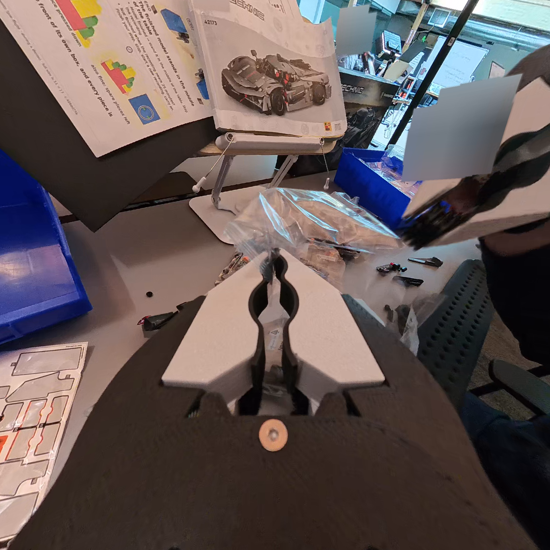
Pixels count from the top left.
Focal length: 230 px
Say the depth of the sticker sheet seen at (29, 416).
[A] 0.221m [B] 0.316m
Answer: [A] 0.221m
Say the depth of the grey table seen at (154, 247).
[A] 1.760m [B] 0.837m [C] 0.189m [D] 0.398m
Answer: [D] 0.398m
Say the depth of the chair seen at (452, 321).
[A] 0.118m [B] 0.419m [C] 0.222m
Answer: [B] 0.419m
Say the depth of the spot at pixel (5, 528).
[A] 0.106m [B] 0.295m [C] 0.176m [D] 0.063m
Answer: [C] 0.176m
